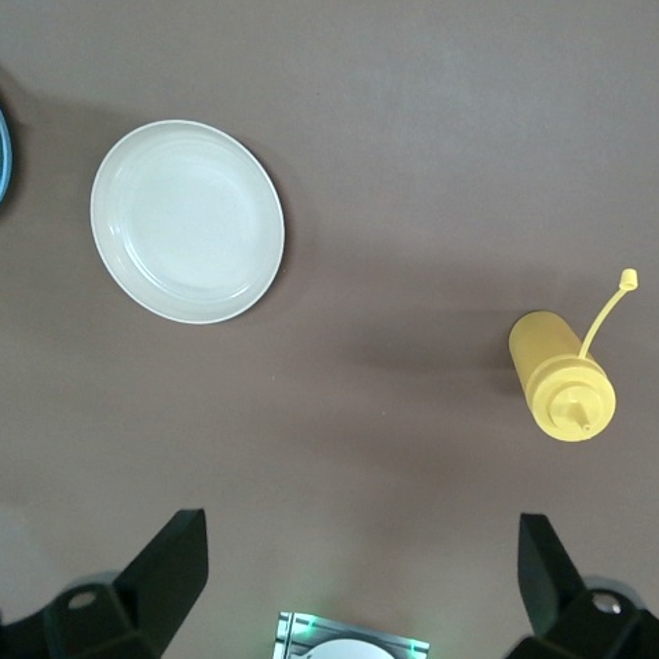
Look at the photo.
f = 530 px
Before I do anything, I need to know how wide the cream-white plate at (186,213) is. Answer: about 198 millimetres
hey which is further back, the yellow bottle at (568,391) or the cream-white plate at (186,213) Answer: the cream-white plate
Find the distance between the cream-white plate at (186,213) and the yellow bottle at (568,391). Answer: about 410 millimetres
